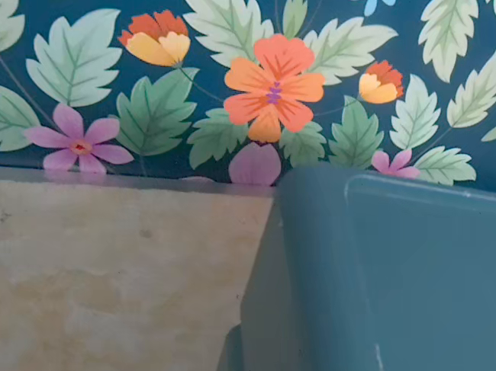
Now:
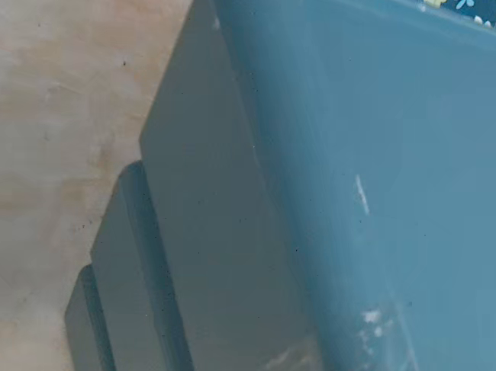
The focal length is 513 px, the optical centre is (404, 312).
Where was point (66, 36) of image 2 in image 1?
[190, 284]
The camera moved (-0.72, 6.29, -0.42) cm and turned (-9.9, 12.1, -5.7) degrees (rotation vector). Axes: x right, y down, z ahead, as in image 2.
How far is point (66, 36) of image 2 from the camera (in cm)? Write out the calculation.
In image 1: (190, 284)
Lens distortion: small, but non-square pixels can throw off triangulation
Depth ~ 30.5 cm
